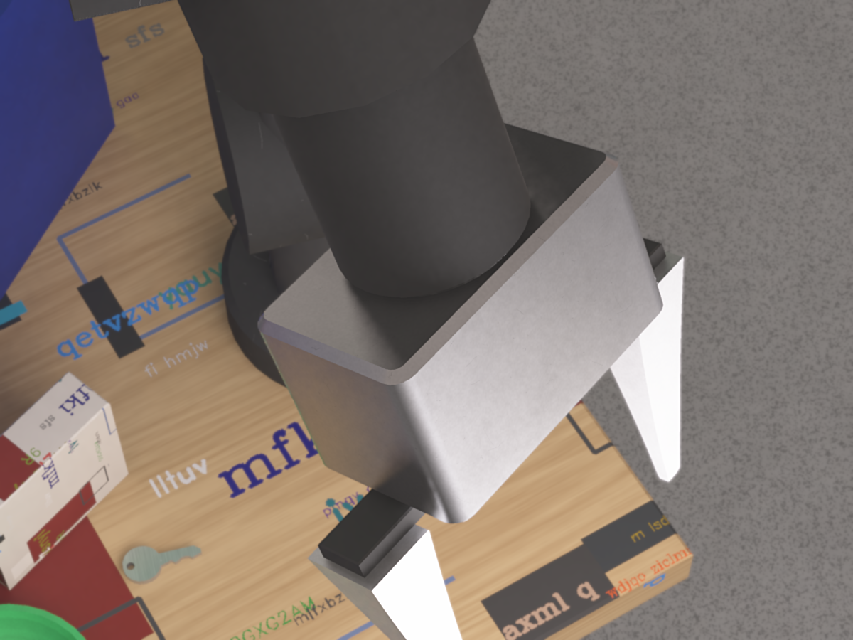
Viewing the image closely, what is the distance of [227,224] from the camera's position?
117.9 cm

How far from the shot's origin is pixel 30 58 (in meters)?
1.081

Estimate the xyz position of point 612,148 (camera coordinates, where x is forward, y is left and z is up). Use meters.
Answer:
(1.974, -0.165, 0.151)

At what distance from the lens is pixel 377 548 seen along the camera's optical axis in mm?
587

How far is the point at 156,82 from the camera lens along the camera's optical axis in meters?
1.227

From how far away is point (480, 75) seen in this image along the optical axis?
21.35 inches

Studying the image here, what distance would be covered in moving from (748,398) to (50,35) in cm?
90.1

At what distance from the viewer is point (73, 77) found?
1137 millimetres

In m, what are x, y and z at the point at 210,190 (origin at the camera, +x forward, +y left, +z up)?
(1.190, 0.116, 0.069)

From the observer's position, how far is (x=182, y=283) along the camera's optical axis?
1.160 m

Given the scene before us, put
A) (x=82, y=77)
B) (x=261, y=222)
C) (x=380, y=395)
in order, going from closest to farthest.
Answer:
(x=380, y=395) → (x=261, y=222) → (x=82, y=77)

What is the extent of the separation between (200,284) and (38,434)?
0.522 feet

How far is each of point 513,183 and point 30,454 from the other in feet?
1.699

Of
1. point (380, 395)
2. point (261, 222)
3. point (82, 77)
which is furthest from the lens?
point (82, 77)

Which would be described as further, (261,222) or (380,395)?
(261,222)

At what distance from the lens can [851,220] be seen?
6.346 ft

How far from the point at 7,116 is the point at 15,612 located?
0.239m

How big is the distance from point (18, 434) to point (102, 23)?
0.308 metres

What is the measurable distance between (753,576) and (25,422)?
2.846 feet

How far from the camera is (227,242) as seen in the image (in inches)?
44.73

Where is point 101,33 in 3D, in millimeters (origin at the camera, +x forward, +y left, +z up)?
(1244, 182, 160)

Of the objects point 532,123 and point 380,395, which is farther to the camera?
point 532,123

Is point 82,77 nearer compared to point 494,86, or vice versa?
point 82,77
